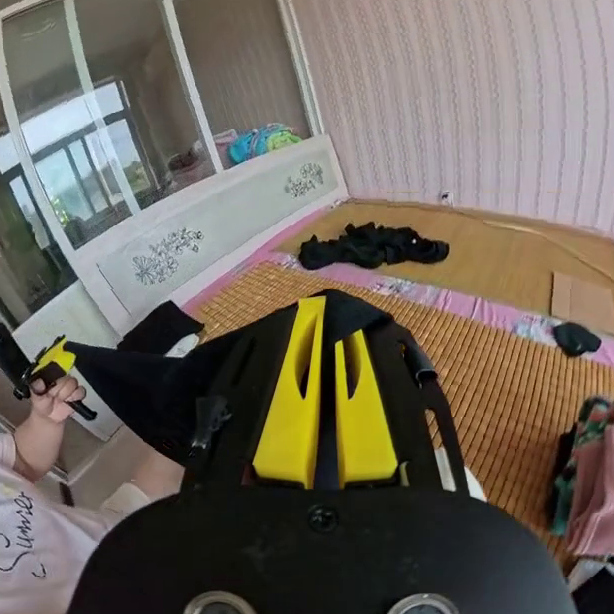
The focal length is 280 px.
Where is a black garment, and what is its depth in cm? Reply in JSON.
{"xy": [368, 247], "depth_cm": 120.7}
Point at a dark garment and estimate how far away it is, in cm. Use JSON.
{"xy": [571, 337], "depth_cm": 63.2}
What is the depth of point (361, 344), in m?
0.09
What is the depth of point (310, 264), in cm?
125.5
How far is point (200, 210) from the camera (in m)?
1.22
